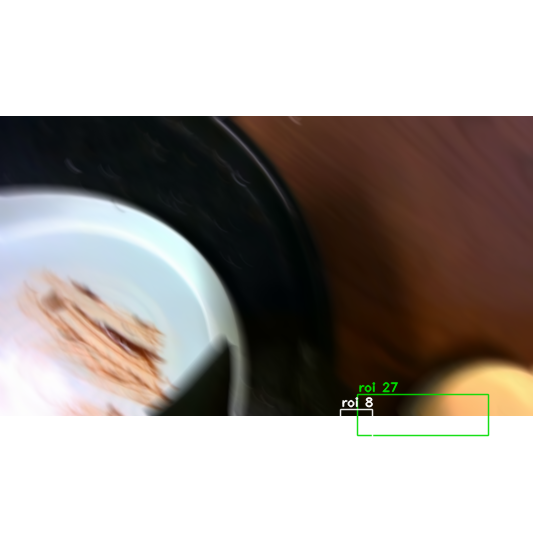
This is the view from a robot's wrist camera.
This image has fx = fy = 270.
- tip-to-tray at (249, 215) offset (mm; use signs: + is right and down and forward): [-11, -25, 111]
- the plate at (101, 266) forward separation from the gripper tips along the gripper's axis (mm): 62
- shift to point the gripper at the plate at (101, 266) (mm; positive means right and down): [-90, -9]
